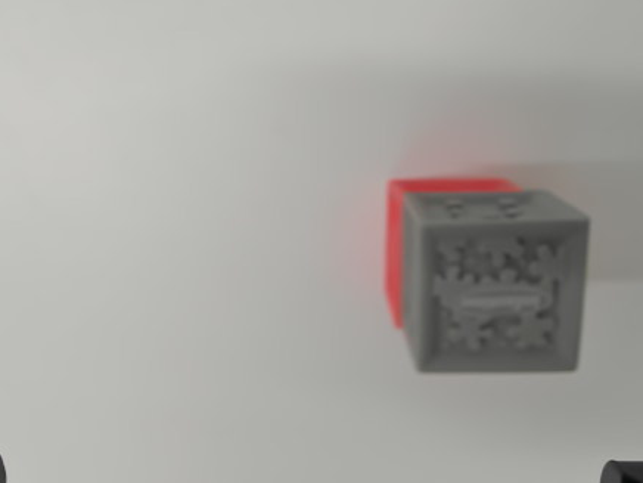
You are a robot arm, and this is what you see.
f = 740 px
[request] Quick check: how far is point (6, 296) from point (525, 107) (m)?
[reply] 0.258 m
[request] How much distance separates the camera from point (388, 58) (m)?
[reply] 0.335 m
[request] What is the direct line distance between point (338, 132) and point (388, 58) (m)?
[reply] 0.039 m
